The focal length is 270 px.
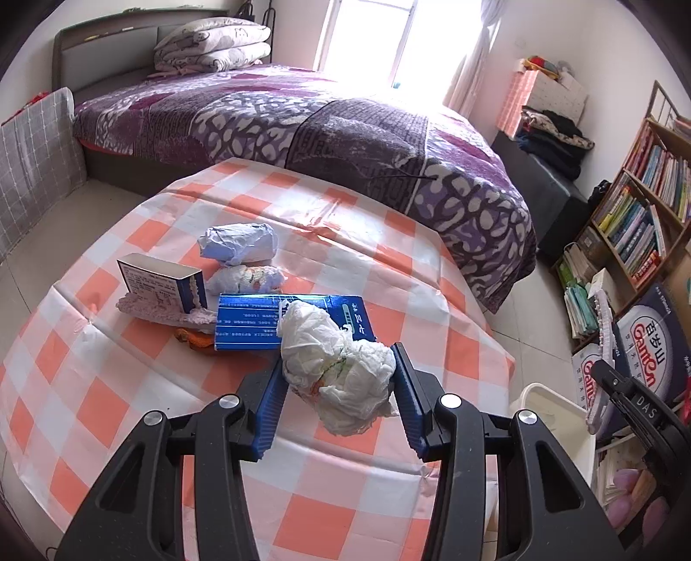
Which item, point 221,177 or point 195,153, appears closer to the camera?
point 221,177

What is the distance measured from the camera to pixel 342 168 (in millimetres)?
477

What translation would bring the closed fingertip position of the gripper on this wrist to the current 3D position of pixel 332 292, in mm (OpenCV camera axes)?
(-9, -26, 182)

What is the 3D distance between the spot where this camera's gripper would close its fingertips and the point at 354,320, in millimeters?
124

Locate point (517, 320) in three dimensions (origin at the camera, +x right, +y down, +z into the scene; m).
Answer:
(0.594, 0.118, 0.744)

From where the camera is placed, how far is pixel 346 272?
0.328m

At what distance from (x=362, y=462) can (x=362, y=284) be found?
20.2 cm

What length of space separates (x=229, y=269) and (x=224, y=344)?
106mm

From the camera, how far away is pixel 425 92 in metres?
1.864

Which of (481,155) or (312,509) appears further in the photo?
(481,155)

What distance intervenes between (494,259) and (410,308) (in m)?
0.271

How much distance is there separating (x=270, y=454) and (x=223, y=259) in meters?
0.201

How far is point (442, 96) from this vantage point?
173.9cm

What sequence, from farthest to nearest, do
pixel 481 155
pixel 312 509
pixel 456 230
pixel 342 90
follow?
pixel 342 90, pixel 481 155, pixel 456 230, pixel 312 509

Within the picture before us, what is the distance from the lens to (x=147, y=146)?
0.541 meters

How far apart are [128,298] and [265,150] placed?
0.411 metres

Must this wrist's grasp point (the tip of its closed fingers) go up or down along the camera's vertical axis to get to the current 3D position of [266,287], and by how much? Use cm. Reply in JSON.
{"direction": "up", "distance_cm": 3.3}

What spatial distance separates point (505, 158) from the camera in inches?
60.63

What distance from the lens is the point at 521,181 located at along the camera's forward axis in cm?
124.6

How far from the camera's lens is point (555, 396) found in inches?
10.74

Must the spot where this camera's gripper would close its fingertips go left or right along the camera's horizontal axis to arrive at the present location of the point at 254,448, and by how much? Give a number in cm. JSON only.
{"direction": "left", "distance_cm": 2.4}

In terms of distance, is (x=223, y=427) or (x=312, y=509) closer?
(x=223, y=427)

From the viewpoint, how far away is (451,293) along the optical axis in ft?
1.226

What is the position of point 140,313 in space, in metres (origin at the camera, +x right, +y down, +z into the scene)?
(-0.200, 0.027, 0.210)

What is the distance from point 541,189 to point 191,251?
1.490 m

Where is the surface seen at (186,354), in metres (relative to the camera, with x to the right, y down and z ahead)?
(-0.150, 0.068, 0.223)

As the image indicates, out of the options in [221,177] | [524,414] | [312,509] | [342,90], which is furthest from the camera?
[342,90]
